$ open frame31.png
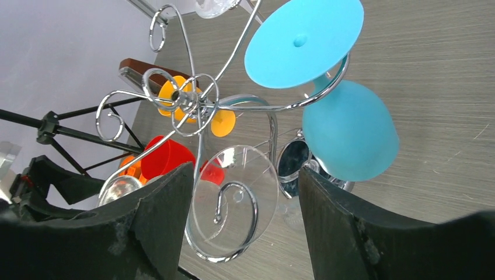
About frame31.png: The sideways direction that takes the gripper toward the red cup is left.
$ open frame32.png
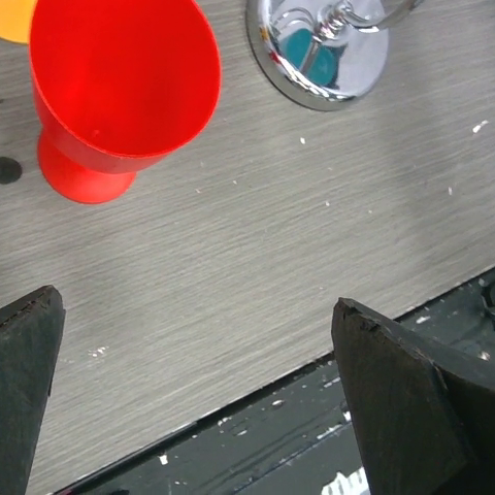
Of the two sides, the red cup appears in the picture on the left.
